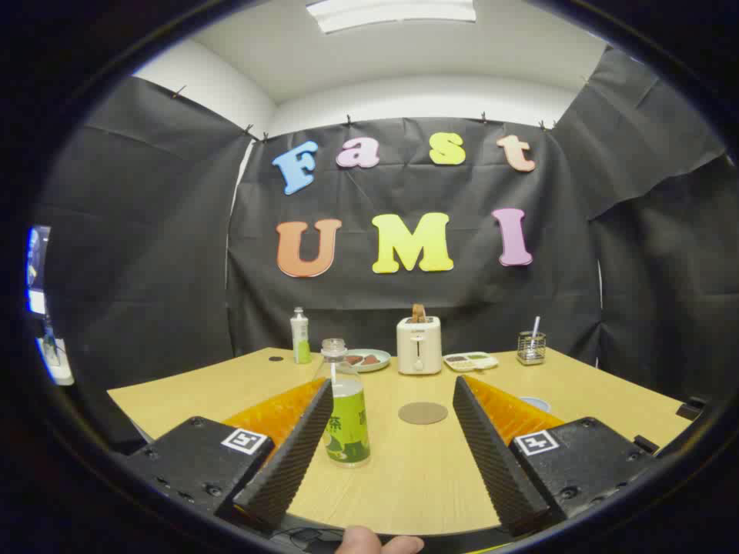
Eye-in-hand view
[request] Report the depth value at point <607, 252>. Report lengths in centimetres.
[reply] about 69.6 centimetres
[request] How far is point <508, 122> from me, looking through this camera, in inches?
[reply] about 39.3 inches
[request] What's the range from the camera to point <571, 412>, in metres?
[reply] about 0.246 metres
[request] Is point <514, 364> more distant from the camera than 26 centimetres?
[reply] yes
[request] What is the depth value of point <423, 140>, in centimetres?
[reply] about 106.6 centimetres
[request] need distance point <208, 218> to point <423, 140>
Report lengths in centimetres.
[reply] about 112.8 centimetres
